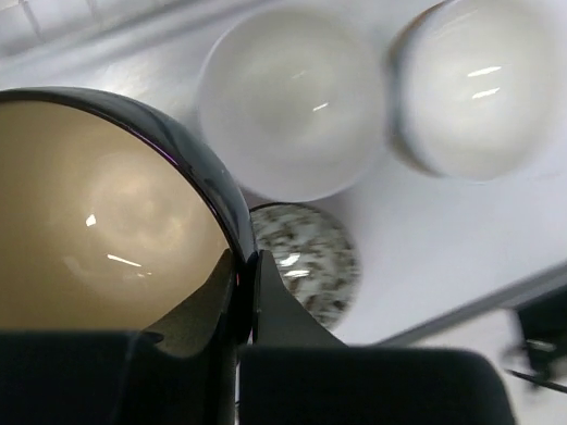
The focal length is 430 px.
How much distance lies between the dark patterned bowl @ (307, 259) and the spot at pixel (460, 98), point to point? Give it in millimeters. Leave out the unit. If something is missing from the image, reply 'not visible'. Answer: 171
Range to the spot at pixel (360, 290)? Give it in millimeters. Leave out the unit. Answer: 392
